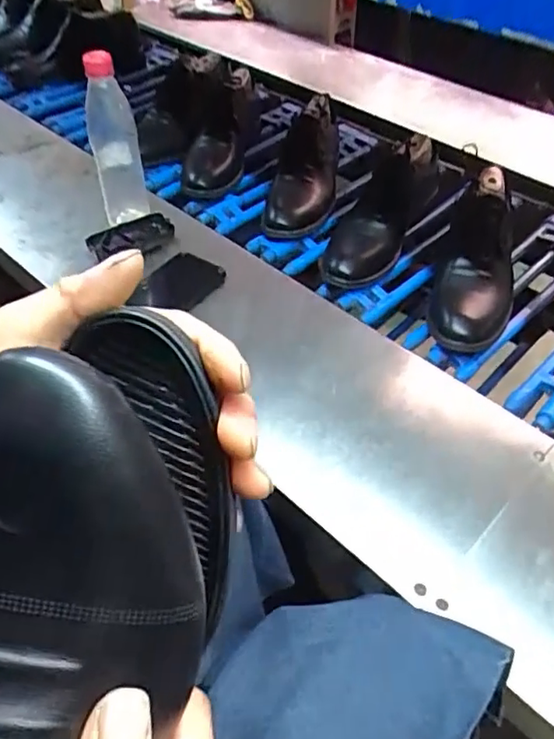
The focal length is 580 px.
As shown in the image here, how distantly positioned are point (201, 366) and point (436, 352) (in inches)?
20.74

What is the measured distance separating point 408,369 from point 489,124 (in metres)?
0.699

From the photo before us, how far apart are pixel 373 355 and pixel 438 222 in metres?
0.386

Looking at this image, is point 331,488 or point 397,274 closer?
point 331,488

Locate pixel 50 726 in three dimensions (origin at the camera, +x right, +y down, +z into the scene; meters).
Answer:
(-0.072, 0.114, 0.187)

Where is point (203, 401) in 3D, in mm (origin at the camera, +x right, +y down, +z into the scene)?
(-29, 13, 229)

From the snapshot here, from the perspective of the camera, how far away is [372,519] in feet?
1.750

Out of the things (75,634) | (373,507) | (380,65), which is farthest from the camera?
(380,65)

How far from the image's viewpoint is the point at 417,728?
1.214 feet

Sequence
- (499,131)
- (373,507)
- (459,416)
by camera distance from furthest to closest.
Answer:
(499,131) > (459,416) > (373,507)

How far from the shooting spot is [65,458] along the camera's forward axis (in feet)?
0.592

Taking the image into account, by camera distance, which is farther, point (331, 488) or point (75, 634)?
point (331, 488)

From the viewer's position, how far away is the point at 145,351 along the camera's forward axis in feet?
0.756

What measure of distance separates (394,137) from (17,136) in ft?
2.223

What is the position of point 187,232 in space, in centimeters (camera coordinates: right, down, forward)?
(-12.2, -18.6, 79.7)

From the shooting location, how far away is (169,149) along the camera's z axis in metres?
1.027

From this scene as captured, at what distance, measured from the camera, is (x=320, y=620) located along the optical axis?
43.4 centimetres

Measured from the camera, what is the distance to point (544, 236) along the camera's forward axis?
910 millimetres

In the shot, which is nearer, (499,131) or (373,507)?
(373,507)

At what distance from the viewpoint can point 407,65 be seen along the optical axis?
130.9cm

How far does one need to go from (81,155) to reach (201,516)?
0.858 m

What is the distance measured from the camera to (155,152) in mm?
1054

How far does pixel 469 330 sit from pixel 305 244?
292mm
